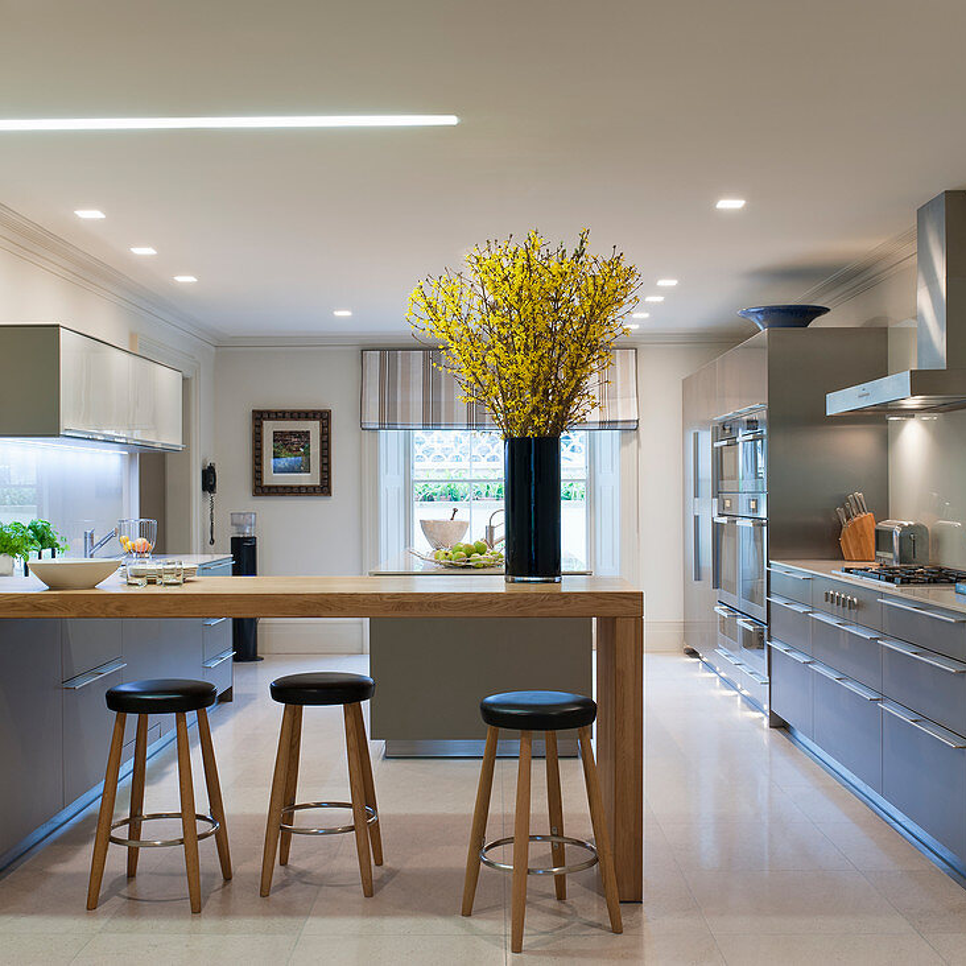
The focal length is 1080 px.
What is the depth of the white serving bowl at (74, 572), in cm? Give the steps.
Edge pixels: (27, 564), (121, 564)
Actual size ≈ 28.4 cm
Apparent size = 121 - 27 = 94 px
Distance from the camera = focal length · actual size / apparent size = 1080 · 28.4 / 94 = 326.3 cm
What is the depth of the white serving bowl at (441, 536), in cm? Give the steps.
Edge pixels: (419, 525), (468, 526)
Actual size ≈ 24.2 cm
Apparent size = √((468 - 419)² + (526 - 525)²) = 49 px
Distance from the camera = focal length · actual size / apparent size = 1080 · 24.2 / 49 = 533.4 cm
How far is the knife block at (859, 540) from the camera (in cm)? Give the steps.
Edge pixels: (860, 514), (860, 563)
Actual size ≈ 25.3 cm
Apparent size = 563 - 514 = 49 px
Distance from the camera = focal length · actual size / apparent size = 1080 · 25.3 / 49 = 557.6 cm
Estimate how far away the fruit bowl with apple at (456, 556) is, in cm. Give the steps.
Edge pixels: (413, 555), (501, 551)
Actual size ≈ 36.6 cm
Apparent size = √((501 - 413)² + (555 - 551)²) = 88 px
Distance from the camera = focal length · actual size / apparent size = 1080 · 36.6 / 88 = 449.2 cm
